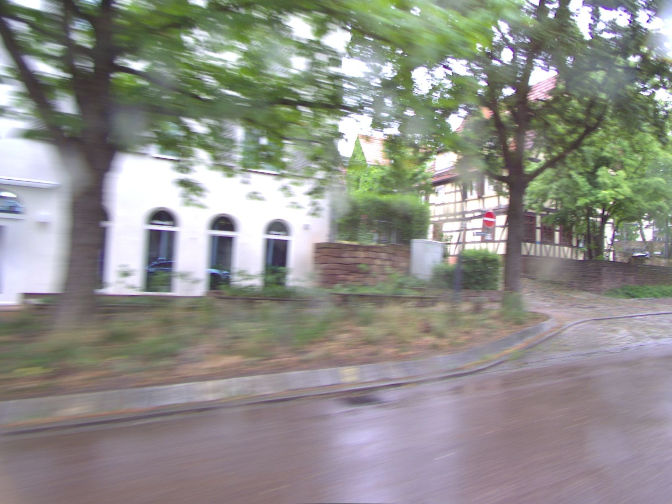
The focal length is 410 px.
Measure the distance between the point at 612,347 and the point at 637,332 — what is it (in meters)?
2.42

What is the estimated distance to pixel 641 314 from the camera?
38.5 ft

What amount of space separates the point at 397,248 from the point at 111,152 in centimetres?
993

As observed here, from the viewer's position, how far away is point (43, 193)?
11.2 meters

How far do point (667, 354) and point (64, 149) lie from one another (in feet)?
32.1

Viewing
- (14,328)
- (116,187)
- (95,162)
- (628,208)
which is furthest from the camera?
(628,208)

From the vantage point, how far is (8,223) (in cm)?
1093

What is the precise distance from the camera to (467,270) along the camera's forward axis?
14.4 m

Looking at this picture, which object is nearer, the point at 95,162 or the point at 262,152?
the point at 95,162

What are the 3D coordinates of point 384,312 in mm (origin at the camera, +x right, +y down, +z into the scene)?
(859, 1013, 7173)

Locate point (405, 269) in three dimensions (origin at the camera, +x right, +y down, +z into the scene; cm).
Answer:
(250, 60, 1486)

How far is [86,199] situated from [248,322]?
2884mm

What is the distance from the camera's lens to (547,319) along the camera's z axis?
9.45 m

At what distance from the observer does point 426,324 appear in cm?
690

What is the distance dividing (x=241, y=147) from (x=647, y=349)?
7.43 metres

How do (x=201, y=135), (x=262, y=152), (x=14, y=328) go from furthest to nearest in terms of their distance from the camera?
(x=262, y=152), (x=14, y=328), (x=201, y=135)

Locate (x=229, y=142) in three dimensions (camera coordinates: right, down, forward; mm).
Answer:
(-1269, -1263, 5002)

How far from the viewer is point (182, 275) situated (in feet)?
35.2

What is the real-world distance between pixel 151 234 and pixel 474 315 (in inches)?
364

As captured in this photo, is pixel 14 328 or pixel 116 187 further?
pixel 116 187

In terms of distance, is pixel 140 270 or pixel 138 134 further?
pixel 140 270

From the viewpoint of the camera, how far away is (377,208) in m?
14.6

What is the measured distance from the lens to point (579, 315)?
35.6 ft
